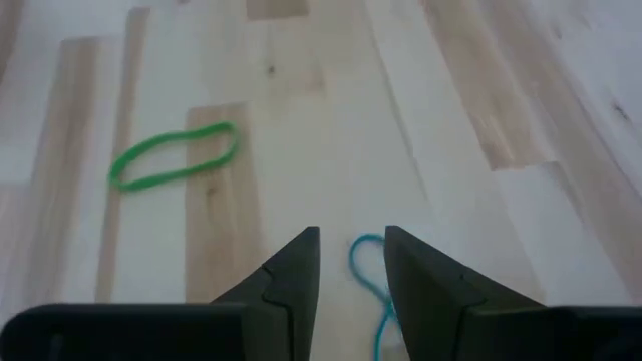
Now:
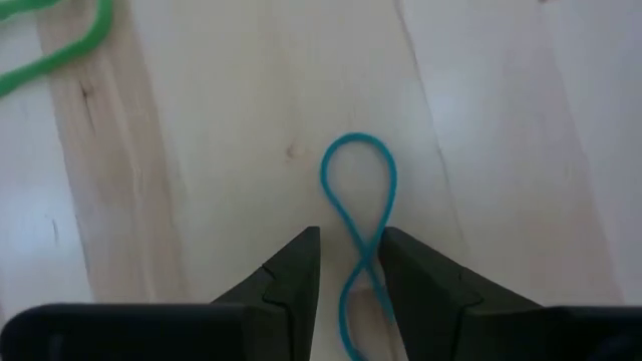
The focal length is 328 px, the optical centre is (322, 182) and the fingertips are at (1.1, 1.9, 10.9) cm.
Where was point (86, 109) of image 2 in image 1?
[208, 201]
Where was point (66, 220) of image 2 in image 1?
[177, 274]
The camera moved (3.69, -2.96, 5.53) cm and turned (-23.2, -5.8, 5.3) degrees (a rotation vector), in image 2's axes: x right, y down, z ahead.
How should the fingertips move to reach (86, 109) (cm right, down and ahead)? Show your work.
Match in image 1: (208, 201)
Lens distortion: small
Without the rotation = (208, 201) rotated by (23.2, 5.8, -5.3) degrees = (235, 75)
Disparity in x = 235 - 86 = 149 px
Pixels from centre = 235 - 322 = -87 px
Depth = (focal length * move right - pixels from centre * move ahead) / disparity = (328 * 3.69 - (-87) * 5.53) / 149 = (1210.32 - (-481.11)) / 149 = 1691.43 / 149 = 11.4 cm
Right of the camera ~ -8.4 cm
Down from the camera ~ -2.5 cm
Offset = (right, down, depth) - fingertips = (-8.4, -2.5, 11.4) - (1.1, 1.9, 10.9) = (-9.5, -4.4, 0.5) cm
Between the fingers? no
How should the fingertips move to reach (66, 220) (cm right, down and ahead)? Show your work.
Match in image 1: (177, 274)
Lens distortion: small
Without the rotation = (177, 274) rotated by (23.2, 5.8, -5.3) degrees = (222, 148)
Disparity in x = 222 - 66 = 156 px
Pixels from centre = 222 - 322 = -100 px
Depth = (focal length * move right - pixels from centre * move ahead) / disparity = (328 * 3.69 - (-100) * 5.53) / 156 = (1210.32 - (-553)) / 156 = 1763.32 / 156 = 11.3 cm
Right of the camera ~ -9.0 cm
Down from the camera ~ 1.3 cm
Offset = (right, down, depth) - fingertips = (-9.0, 1.3, 11.3) - (1.1, 1.9, 10.9) = (-10.1, -0.6, 0.4) cm
Between the fingers? no
